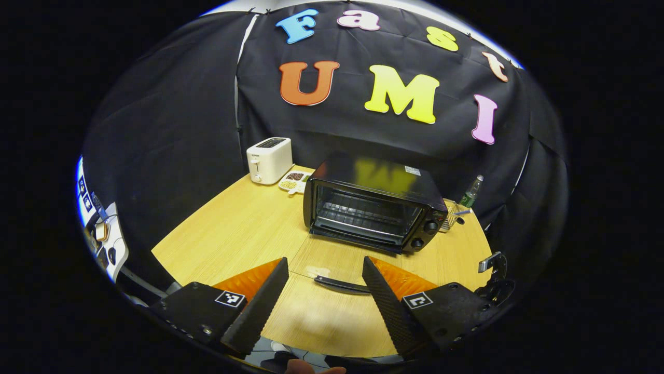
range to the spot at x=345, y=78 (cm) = 59
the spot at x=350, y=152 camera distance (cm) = 76
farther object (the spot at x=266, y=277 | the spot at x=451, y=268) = spot at x=451, y=268
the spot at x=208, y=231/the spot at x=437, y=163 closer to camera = spot at x=208, y=231
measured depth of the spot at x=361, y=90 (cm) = 61
